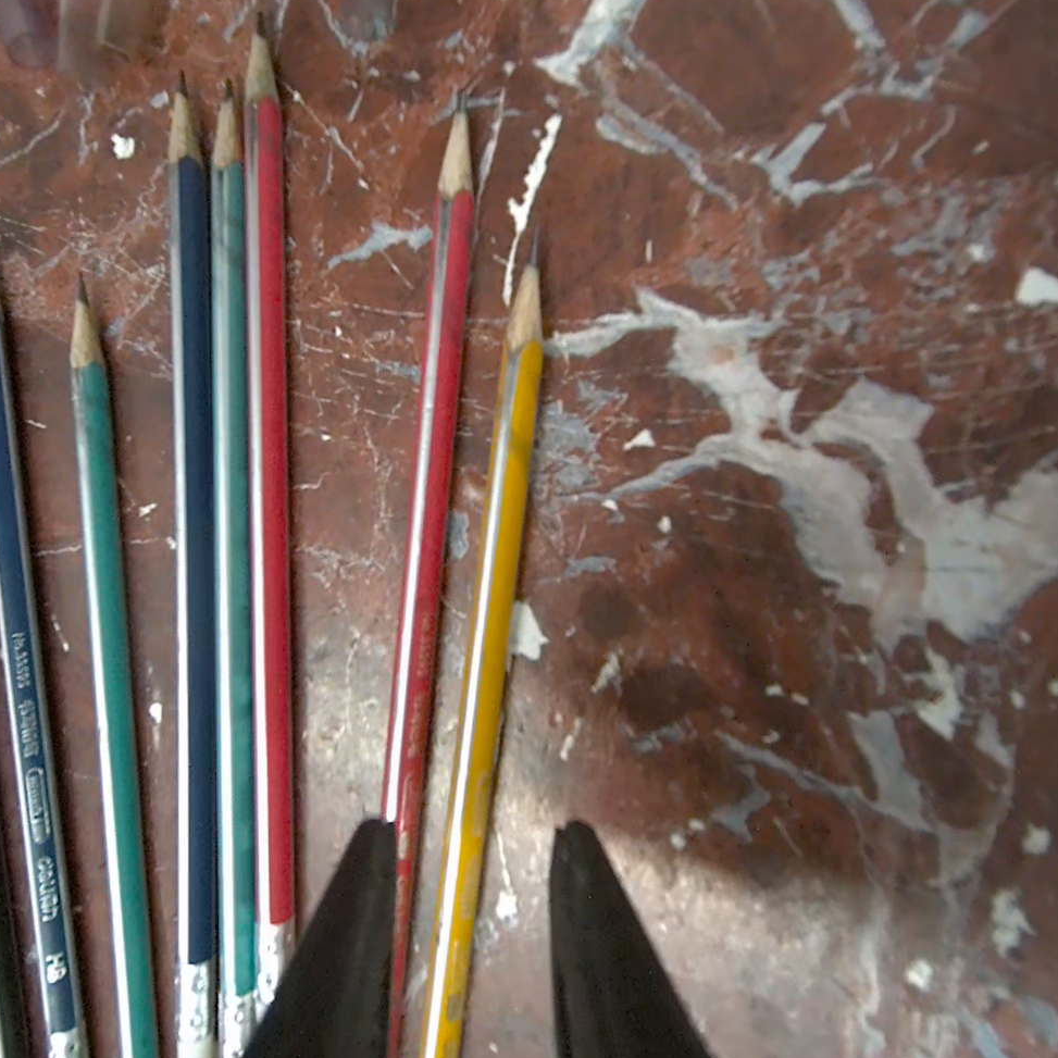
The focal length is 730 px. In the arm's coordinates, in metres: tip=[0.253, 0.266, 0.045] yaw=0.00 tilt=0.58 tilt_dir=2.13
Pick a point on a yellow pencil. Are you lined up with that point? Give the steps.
Yellow pencil: pixel (465, 833)
Going straight down, the gripper lands at: (541, 745)
Error right in the image ≈ -0.014 m
Error up in the image ≈ -0.016 m
Image right, in the arm's axes = (cos(yaw), sin(yaw)) = (cos(0.00), sin(0.00)) = (1.000, 0.000)
Image up, in the arm's axes = (-sin(yaw), cos(yaw)) = (0.000, 1.000)
Move = error right × image right + error up × image up = -0.014 × (1.000, 0.000) + (-0.016) × (0.000, 1.000) = (-0.014, -0.016) m
New position = tip + move = (0.253, 0.266) + (-0.014, -0.016) = (0.239, 0.250) m
Length of the move = √((-0.014)² + (-0.016)²) = 0.021 m
Lined up (within 0.02 m)? 0.021 ≥ 0.02, so no
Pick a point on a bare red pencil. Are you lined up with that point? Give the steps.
Bare red pencil: pixel (263, 104)
Going straight down, the gripper lands at: (541, 745)
Error right in the image ≈ -0.054 m
Error up in the image ≈ 0.110 m
Image right, in the arm's axes = (cos(yaw), sin(yaw)) = (cos(0.00), sin(0.00)) = (1.000, 0.000)
Image up, in the arm's axes = (-sin(yaw), cos(yaw)) = (0.000, 1.000)
Move = error right × image right + error up × image up = -0.054 × (1.000, 0.000) + 0.110 × (0.000, 1.000) = (-0.054, 0.110) m
New position = tip + move = (0.253, 0.266) + (-0.054, 0.110) = (0.199, 0.376) m
Length of the move = √((-0.054)² + 0.110²) = 0.123 m
Lined up (within 0.02 m)? 0.123 ≥ 0.02, so no
